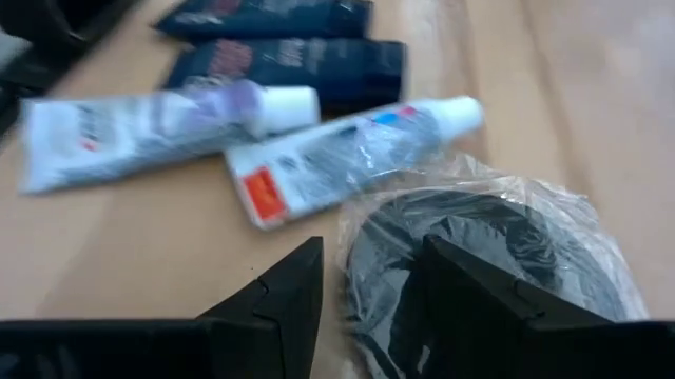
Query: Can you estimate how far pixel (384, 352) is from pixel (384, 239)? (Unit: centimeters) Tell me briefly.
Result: The straight-line distance between pixel (384, 239) and pixel (384, 352) is 3 cm.
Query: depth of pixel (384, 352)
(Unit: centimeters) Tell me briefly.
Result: The camera sees pixel (384, 352) at a depth of 9 cm.
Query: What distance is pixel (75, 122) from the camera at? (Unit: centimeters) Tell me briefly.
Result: Pixel (75, 122) is at a depth of 11 cm.
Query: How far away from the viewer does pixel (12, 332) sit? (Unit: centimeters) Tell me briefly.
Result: The distance between the lens and pixel (12, 332) is 3 cm.
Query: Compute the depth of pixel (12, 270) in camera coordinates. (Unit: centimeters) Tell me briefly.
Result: The range from the camera to pixel (12, 270) is 9 cm.
